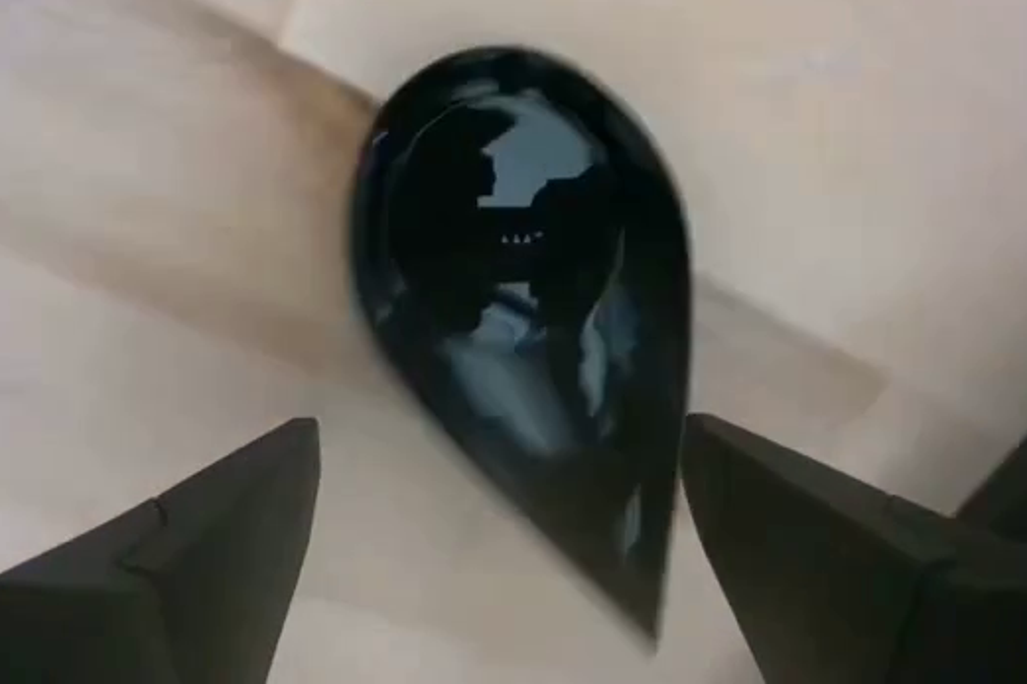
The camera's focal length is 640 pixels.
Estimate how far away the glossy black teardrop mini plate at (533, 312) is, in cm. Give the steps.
Physical size ≈ 5.6 cm
Edge pixels: (377, 343), (688, 343)
Size in pixels = 688 − 377 = 311 px
Depth = focal length × physical size ÷ size in pixels = 640 × 5.6 ÷ 311 = 11.5 cm
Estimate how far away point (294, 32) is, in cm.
9.1
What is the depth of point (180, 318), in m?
0.104
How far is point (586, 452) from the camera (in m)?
0.121
